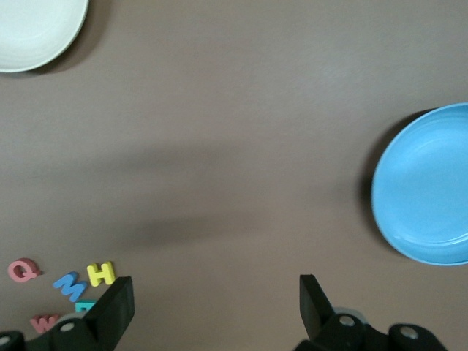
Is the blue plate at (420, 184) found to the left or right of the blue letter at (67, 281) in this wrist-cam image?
Right
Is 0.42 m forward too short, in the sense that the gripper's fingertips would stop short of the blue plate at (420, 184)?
No
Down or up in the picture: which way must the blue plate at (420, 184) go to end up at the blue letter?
Down
